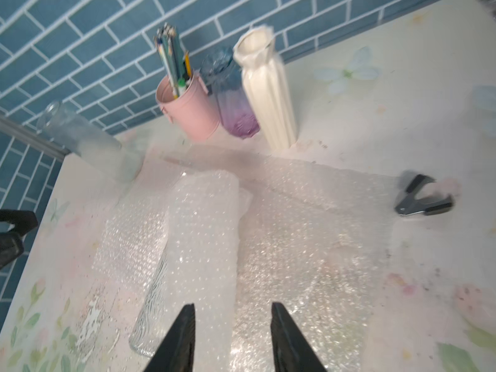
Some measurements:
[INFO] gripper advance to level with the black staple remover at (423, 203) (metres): 0.178
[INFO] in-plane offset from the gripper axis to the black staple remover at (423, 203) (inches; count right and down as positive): +10.1, +1.8
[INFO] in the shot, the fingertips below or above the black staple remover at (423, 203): below
